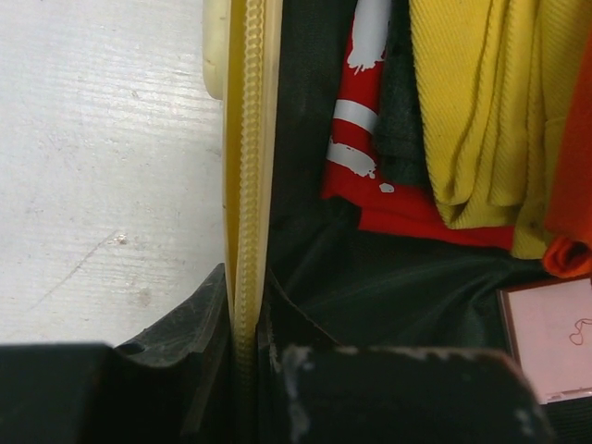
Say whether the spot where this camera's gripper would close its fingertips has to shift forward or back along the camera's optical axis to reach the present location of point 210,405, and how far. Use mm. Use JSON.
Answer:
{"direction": "back", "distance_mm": 82}

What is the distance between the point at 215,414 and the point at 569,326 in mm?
181

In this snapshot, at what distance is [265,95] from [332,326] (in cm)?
13.7

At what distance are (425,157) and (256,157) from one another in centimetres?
8.4

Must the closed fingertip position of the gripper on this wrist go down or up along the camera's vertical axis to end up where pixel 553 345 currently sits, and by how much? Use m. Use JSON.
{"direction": "down", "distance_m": 0.037}

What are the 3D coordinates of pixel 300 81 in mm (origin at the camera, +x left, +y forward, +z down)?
(-1, 177, -61)

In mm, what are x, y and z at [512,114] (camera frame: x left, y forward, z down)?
(-68, 133, -34)

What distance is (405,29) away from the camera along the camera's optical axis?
0.15 meters

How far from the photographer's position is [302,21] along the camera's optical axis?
174 millimetres

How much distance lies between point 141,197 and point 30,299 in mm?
79

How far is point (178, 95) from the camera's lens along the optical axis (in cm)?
18.4

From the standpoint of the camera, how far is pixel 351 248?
190 mm

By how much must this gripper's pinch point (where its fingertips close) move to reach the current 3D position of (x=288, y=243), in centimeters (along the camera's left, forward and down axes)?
(-1.4, 4.3, -0.8)

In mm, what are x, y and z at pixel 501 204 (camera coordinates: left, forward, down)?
(-69, 141, -6)

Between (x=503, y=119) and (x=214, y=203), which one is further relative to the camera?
(x=214, y=203)

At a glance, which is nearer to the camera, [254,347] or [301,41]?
[254,347]

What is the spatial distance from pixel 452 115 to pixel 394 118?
21 millimetres

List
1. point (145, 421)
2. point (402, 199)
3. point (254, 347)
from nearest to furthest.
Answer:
point (145, 421) < point (254, 347) < point (402, 199)

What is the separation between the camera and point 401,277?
0.625 ft

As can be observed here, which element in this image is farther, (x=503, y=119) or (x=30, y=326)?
(x=30, y=326)

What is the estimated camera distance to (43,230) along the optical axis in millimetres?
186

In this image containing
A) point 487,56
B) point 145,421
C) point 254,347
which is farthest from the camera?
point 487,56

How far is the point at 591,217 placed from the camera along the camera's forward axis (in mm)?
115

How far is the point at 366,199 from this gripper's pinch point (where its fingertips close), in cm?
5.9

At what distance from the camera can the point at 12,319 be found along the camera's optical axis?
0.19 metres

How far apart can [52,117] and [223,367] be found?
15.9 cm

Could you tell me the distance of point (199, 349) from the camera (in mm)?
73
